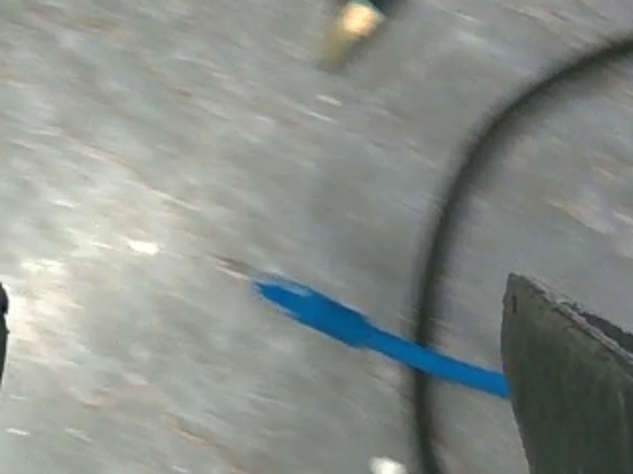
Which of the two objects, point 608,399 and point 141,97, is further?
point 141,97

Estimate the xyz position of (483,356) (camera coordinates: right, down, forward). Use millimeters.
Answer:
(48, 35, 254)

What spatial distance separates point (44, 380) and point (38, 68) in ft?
0.331

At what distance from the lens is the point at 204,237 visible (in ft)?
0.860

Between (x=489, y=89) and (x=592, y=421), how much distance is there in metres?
0.173

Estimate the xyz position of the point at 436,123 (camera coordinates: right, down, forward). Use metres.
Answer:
(0.036, -0.035, 0.266)

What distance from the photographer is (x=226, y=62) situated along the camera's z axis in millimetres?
271

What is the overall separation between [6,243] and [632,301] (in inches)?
7.47

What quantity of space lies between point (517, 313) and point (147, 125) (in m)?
0.162

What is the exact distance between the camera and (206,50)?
0.894 feet

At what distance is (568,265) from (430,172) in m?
0.049

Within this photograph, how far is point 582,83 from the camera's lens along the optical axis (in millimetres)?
267

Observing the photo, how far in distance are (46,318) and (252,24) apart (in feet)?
0.373

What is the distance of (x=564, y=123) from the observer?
0.265 m

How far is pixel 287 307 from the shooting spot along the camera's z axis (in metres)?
0.233

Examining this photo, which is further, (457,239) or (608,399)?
(457,239)

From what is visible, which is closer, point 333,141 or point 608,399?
point 608,399

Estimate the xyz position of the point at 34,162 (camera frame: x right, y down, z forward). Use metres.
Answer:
(-0.090, -0.024, 0.267)

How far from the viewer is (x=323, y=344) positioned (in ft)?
0.838

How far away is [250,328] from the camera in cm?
25.7

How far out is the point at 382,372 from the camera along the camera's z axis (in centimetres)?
25.4
